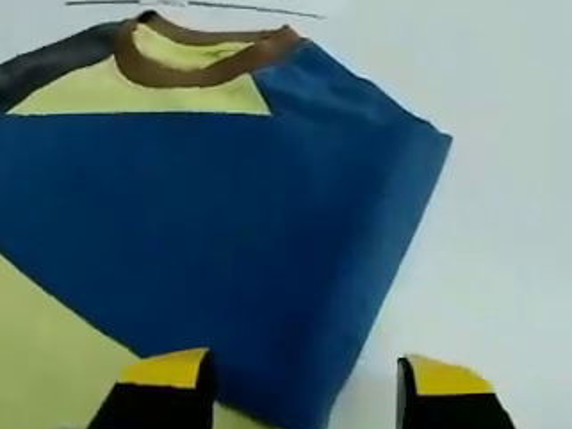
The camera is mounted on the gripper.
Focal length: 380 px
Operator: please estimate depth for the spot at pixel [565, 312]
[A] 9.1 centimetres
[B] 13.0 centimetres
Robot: B
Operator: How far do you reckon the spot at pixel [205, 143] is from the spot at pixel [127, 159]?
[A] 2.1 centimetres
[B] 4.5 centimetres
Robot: B
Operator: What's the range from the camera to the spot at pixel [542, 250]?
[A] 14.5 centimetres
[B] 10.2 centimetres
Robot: A
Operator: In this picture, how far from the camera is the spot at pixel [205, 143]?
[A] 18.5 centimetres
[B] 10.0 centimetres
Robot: A
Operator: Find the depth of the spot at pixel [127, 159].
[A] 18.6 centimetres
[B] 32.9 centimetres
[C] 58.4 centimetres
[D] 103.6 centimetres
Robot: A
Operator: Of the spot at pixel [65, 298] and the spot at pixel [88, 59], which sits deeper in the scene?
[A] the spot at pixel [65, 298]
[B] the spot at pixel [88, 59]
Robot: B
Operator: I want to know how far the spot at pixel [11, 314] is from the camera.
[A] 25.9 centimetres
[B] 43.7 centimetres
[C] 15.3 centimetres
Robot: C
